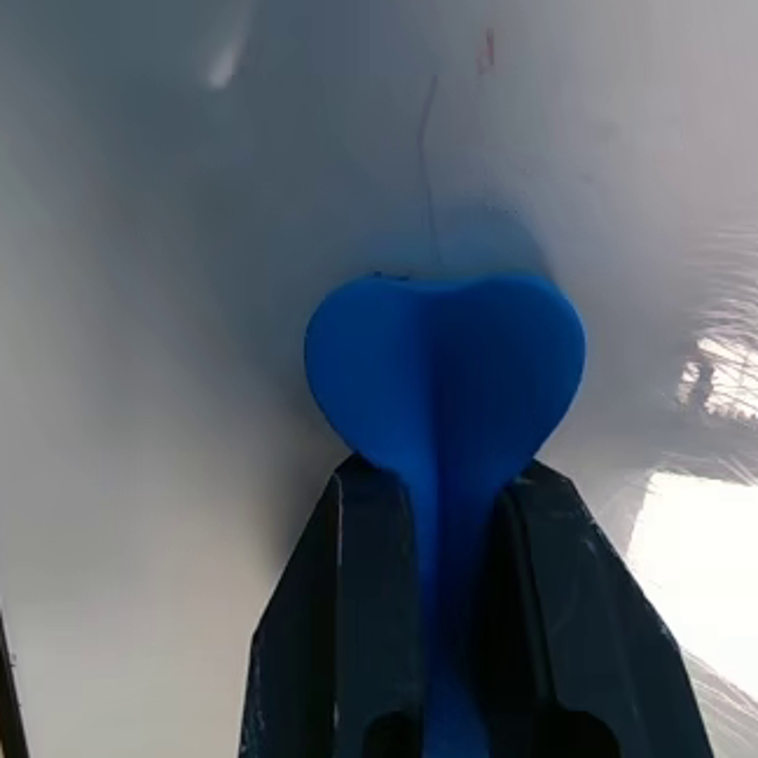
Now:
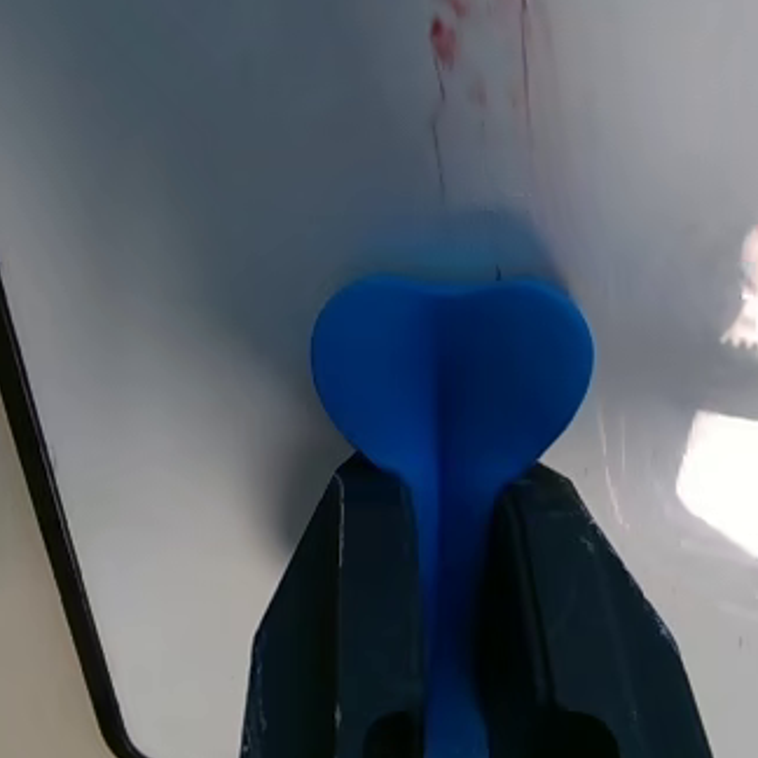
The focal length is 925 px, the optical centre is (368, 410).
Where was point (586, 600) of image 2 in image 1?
on the gripper
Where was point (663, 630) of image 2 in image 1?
on the gripper
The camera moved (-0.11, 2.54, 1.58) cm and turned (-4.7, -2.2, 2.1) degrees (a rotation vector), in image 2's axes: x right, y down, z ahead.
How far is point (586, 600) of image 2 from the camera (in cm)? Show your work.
Match in image 1: it moves with the camera, so can't triangulate
Depth by eye ≈ 9.1 cm
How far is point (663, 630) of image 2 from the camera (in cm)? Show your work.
Match in image 1: it moves with the camera, so can't triangulate
Depth by eye ≈ 8.9 cm
